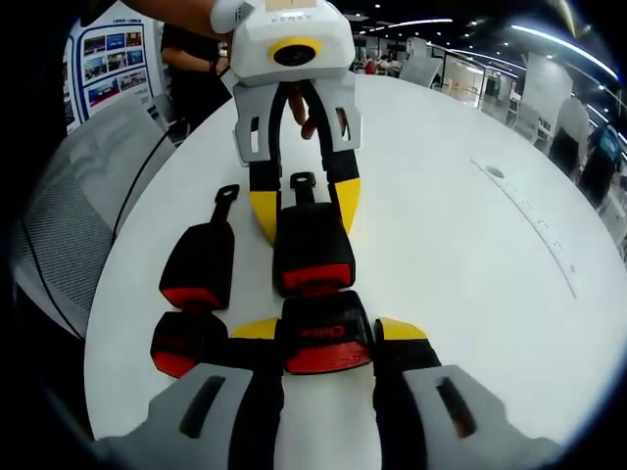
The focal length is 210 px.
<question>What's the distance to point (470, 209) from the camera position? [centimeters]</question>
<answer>approx. 19.6 centimeters</answer>
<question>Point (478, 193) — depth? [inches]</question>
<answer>approx. 8.6 inches</answer>
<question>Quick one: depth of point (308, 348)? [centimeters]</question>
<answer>approx. 9.4 centimeters</answer>
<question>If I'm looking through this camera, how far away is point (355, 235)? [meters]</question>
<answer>approx. 0.178 meters</answer>
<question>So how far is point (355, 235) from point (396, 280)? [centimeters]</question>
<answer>approx. 5.4 centimeters</answer>
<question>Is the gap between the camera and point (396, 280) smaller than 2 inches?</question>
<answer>no</answer>
